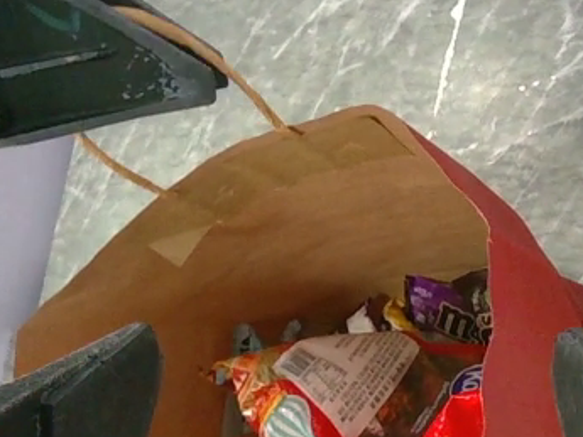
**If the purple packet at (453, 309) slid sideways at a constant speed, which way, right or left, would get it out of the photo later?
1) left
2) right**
1

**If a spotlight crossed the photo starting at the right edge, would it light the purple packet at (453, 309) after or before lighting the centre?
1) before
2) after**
1

